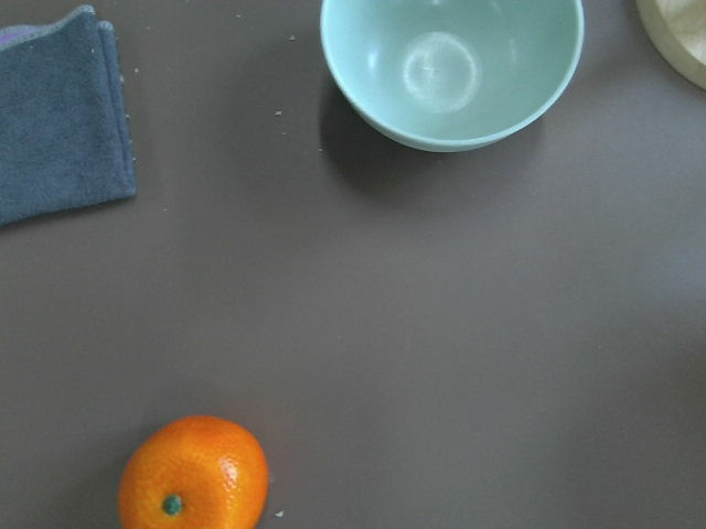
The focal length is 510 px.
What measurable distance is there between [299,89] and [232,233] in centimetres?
10.0

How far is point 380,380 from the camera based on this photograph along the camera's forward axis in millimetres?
296

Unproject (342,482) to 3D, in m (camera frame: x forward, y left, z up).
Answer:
(0.290, 0.007, -0.125)

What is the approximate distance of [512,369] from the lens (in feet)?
0.965

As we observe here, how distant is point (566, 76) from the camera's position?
258 mm

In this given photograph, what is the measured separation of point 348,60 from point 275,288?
13.7cm

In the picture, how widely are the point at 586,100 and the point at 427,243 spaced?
133 millimetres

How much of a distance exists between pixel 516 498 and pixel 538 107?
213 millimetres

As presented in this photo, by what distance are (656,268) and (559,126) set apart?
0.334ft

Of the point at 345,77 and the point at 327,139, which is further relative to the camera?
the point at 327,139

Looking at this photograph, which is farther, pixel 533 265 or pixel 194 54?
pixel 194 54

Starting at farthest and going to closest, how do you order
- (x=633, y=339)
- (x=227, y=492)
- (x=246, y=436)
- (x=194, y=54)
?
1. (x=194, y=54)
2. (x=633, y=339)
3. (x=246, y=436)
4. (x=227, y=492)

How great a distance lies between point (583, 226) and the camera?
0.303 metres

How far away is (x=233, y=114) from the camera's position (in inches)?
12.63

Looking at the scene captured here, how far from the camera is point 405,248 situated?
1.003 ft

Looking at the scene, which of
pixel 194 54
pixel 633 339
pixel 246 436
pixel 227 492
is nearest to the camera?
pixel 227 492

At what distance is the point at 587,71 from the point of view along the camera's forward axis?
12.44 inches

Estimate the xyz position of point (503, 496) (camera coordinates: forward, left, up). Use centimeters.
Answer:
(28.6, -8.4, -13.1)

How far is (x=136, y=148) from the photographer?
32.1 centimetres

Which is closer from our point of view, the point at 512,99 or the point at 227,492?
the point at 227,492

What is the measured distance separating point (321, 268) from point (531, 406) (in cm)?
14.5

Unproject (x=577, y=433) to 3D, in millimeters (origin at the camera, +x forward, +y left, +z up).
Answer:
(288, -126, -97)

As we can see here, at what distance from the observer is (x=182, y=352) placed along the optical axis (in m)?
0.303
